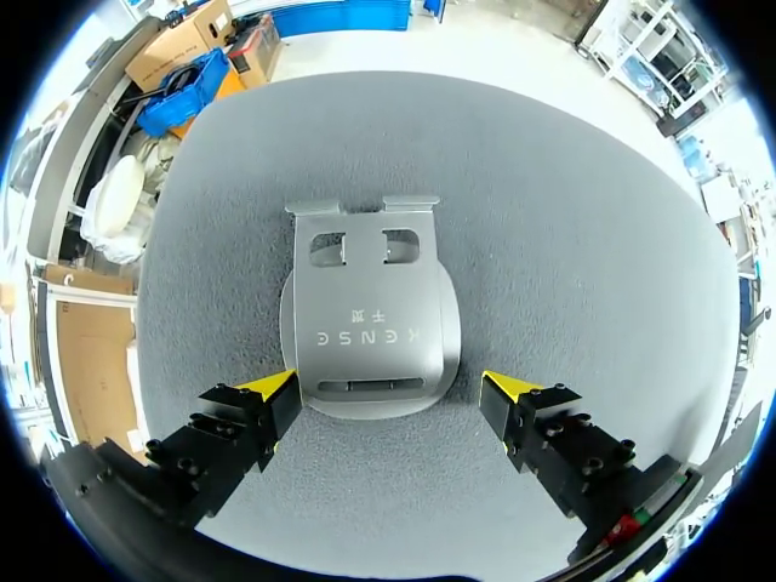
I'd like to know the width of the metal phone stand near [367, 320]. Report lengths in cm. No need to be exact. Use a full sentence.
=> A grasp on the metal phone stand near [367, 320] requires a jaw opening of about 8 centimetres.
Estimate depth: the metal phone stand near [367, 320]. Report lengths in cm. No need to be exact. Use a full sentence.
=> The metal phone stand near [367, 320] lies at roughly 10 centimetres from the camera.
